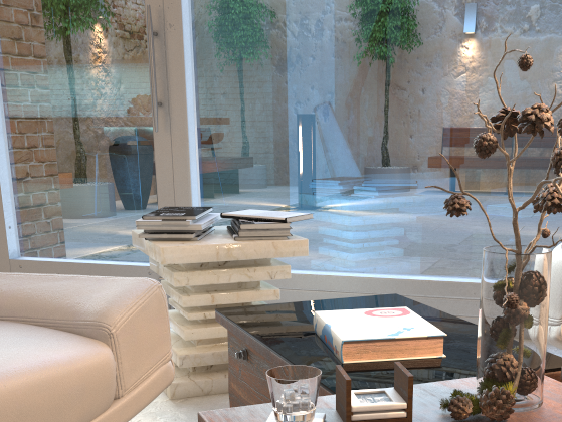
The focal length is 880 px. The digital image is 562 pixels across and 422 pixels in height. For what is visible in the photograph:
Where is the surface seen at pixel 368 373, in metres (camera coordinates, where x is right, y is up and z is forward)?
(0.19, -0.35, 1.89)

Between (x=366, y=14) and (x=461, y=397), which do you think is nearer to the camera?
(x=461, y=397)

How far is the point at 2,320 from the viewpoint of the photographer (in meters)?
2.09

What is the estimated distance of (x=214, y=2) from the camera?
13.2ft

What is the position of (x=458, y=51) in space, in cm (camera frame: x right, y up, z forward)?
(71, 62, 368)

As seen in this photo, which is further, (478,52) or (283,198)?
(283,198)

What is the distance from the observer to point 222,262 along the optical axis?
117 inches

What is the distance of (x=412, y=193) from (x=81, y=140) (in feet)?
5.22

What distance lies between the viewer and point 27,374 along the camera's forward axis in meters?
1.70

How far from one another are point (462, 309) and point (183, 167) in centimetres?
140

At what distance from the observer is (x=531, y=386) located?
146cm

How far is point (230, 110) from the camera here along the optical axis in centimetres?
405

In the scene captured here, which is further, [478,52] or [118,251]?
[118,251]

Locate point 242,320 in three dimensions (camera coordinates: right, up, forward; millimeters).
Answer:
(-108, -301, 2454)

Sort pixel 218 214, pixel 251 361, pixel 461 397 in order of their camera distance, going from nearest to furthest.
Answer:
pixel 461 397, pixel 251 361, pixel 218 214

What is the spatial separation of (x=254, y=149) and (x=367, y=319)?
1.95 m

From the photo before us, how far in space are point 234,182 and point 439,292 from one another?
1.05 metres

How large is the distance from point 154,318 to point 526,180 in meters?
2.12

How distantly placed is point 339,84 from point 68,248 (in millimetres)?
1566

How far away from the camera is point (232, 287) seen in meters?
3.03

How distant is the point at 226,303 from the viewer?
2972 millimetres

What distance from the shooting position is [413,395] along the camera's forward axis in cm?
158

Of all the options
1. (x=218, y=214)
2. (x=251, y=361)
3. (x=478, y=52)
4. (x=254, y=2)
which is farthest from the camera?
(x=254, y=2)
